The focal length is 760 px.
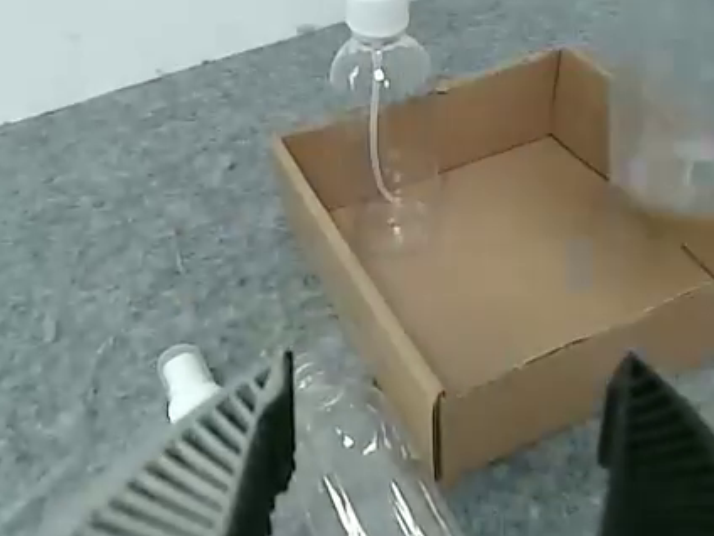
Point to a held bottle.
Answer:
[698,71]

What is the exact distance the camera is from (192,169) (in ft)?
1.58

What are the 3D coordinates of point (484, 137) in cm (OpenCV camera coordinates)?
(7.5, -7.7, 44.2)

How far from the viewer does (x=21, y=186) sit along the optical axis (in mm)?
488

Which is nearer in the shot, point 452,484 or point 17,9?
point 452,484

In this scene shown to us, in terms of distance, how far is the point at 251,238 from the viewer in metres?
0.43

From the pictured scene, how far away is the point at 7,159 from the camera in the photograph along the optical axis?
20.13 inches

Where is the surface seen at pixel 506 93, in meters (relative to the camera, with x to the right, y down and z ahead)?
(0.085, -0.099, 0.428)

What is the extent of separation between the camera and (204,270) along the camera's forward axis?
1.365 ft

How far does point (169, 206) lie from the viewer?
1.507 feet

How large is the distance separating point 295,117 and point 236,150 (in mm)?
49

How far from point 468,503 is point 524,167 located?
0.22m

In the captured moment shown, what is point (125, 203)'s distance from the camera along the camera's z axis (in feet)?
1.53

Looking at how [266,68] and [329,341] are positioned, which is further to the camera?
[266,68]

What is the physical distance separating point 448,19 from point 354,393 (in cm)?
34.7

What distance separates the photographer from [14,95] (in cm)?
54.9

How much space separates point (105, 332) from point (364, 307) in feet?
0.49
